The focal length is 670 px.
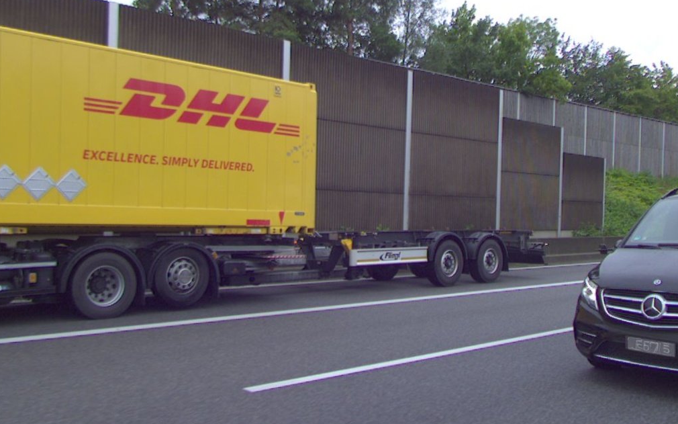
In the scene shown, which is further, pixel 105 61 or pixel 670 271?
pixel 105 61

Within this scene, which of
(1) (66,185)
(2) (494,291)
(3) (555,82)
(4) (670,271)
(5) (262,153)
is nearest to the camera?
(4) (670,271)

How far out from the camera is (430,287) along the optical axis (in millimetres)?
14565

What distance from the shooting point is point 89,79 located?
32.1ft

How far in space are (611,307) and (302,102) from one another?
7.49m

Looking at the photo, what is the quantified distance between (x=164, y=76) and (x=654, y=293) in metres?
7.79

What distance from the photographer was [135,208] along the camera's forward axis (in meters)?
10.3

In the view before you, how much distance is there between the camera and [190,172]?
10.9 metres

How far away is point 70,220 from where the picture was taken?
31.7ft

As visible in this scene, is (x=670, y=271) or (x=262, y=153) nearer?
(x=670, y=271)

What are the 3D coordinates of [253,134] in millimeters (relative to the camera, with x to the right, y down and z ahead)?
(-1510, -1303, 11664)

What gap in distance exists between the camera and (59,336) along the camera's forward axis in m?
9.00

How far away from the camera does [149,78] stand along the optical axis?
1040 centimetres

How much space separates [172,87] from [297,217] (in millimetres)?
3215

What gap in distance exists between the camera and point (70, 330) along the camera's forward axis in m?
8.88

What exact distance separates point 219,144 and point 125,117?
1684 mm

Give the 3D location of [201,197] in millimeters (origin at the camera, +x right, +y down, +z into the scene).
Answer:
(-2288, -225, 11037)

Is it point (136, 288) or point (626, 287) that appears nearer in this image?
point (626, 287)

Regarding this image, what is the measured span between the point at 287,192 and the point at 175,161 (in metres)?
2.26

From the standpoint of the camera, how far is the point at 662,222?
733cm

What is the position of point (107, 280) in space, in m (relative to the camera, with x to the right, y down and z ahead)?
(-3.47, 0.98, 9.99)

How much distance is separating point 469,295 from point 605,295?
6.88 m

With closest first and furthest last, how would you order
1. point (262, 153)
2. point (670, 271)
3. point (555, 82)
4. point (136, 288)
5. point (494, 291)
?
point (670, 271) < point (136, 288) < point (262, 153) < point (494, 291) < point (555, 82)
